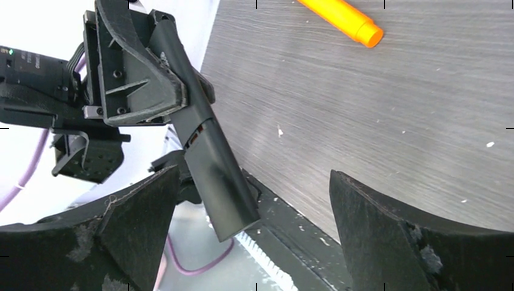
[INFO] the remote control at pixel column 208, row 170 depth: 16 centimetres
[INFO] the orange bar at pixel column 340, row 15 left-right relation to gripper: right
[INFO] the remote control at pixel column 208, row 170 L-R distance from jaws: 3 centimetres to the left
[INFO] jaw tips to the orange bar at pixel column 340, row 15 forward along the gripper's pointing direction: 28 centimetres
